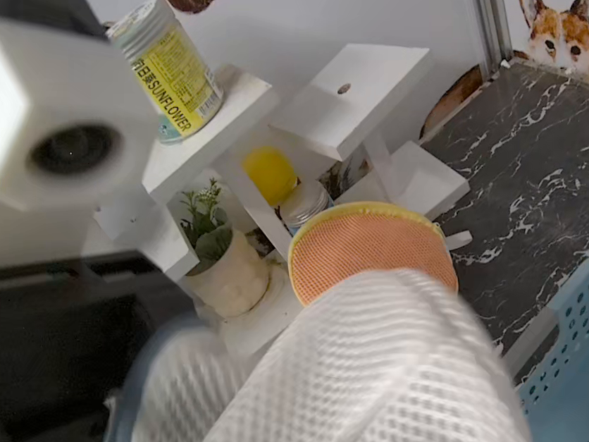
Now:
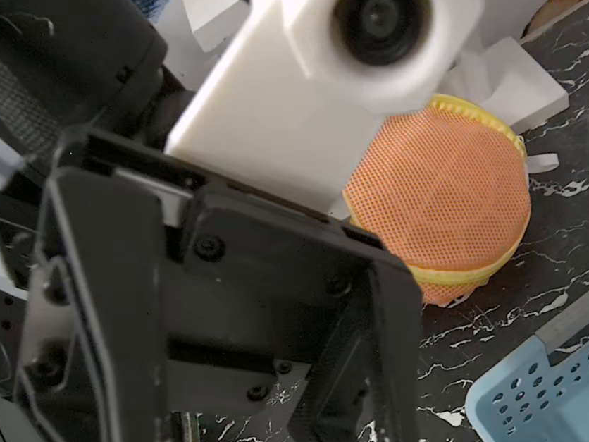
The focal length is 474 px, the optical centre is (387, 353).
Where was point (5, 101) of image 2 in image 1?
moved
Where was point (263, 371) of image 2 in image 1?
moved
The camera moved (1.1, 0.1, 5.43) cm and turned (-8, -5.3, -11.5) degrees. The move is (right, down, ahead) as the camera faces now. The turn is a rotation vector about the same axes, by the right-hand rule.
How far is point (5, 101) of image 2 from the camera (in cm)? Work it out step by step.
Same point in image 1: it moved, so can't triangulate
Depth ≈ 14.2 cm
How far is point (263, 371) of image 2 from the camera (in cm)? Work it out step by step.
Same point in image 1: it moved, so can't triangulate
Depth ≈ 15.0 cm
